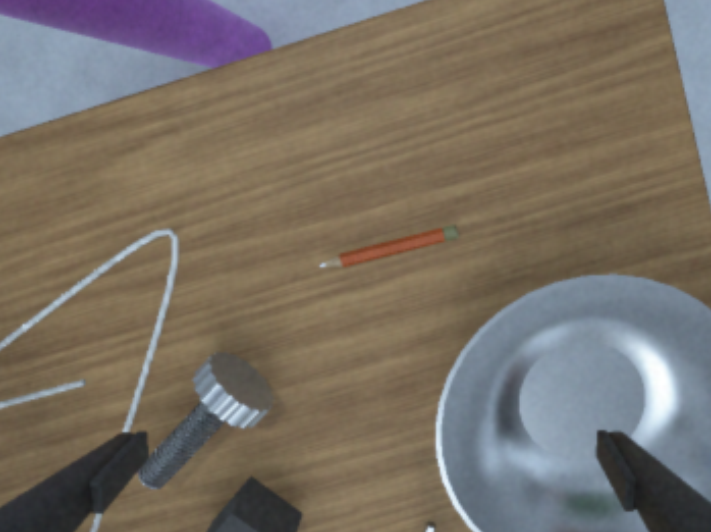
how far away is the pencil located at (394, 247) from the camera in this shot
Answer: The depth is 399 millimetres.
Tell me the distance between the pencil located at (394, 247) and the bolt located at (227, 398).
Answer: They're about 128 millimetres apart.
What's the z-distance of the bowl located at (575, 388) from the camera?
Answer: The camera is 409 millimetres from the bowl located at (575, 388).
